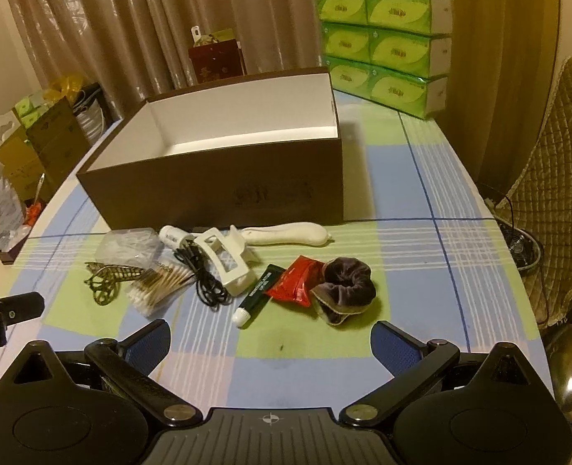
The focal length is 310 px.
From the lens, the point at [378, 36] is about 47.6 centimetres away.
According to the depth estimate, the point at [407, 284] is 29.6 centimetres from the camera.
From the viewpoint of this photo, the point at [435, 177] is 40.1 centimetres away.
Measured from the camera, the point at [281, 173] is 31.6 centimetres away.
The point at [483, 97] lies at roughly 64.0 centimetres from the camera.
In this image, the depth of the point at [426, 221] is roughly 34.9 centimetres.
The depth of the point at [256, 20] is 118.1 centimetres.
